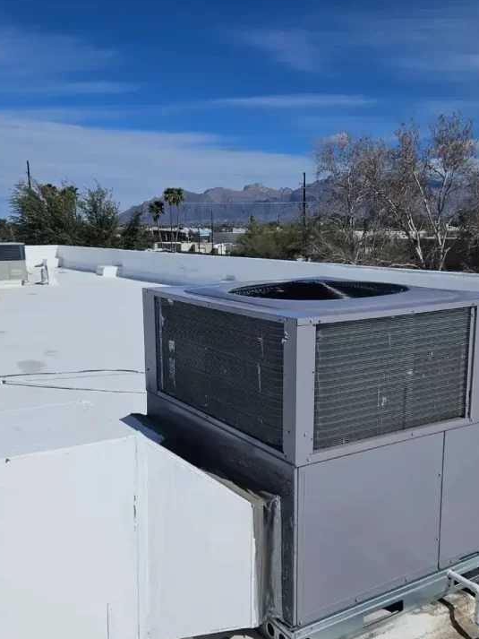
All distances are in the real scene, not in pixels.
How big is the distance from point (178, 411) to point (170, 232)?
34731 millimetres

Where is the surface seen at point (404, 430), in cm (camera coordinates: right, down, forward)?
(56, 38, 222)

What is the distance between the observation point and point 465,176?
2356 centimetres

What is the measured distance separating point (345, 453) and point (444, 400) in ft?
1.65

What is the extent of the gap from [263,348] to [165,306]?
74cm

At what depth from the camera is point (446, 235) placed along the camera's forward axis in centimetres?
2385

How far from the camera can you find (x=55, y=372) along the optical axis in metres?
6.89

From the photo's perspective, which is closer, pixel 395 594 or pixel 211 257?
pixel 395 594

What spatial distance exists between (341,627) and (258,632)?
0.98ft

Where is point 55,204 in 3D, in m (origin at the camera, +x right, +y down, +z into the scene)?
(-8.01, -4.96, 29.10)

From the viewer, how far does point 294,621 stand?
2.06 meters

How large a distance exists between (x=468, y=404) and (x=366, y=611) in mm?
820

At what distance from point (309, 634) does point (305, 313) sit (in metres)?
1.04

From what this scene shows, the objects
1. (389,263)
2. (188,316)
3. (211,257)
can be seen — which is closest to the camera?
(188,316)

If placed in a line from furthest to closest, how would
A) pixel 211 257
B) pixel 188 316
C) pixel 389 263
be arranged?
pixel 389 263, pixel 211 257, pixel 188 316

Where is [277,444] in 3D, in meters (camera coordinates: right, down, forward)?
(0.12, 0.39, 2.03)

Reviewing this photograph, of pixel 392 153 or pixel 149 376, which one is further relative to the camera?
pixel 392 153

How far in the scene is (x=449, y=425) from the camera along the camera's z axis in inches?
91.9

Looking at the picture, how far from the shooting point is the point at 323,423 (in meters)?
2.00

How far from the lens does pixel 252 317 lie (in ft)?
6.84

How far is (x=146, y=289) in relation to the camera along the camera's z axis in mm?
2819

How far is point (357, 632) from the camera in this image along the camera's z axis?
2213 mm

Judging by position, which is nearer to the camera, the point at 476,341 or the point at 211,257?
the point at 476,341
